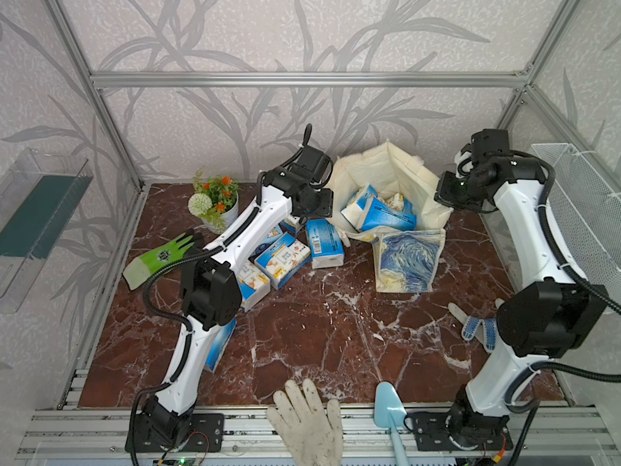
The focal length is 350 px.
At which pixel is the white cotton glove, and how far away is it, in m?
(316, 442), 0.722 m
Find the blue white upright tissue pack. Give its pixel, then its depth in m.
(325, 242), 0.974 m
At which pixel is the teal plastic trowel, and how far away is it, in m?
(390, 413), 0.774 m
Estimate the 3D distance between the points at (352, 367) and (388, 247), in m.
0.30
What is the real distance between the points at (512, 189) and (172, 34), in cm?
84.1
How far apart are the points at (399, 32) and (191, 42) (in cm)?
53.2
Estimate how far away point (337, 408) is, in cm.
77.9
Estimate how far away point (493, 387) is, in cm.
59.4
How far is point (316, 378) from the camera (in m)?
0.82
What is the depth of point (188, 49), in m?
0.92
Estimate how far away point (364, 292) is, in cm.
96.4
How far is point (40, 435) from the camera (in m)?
0.76
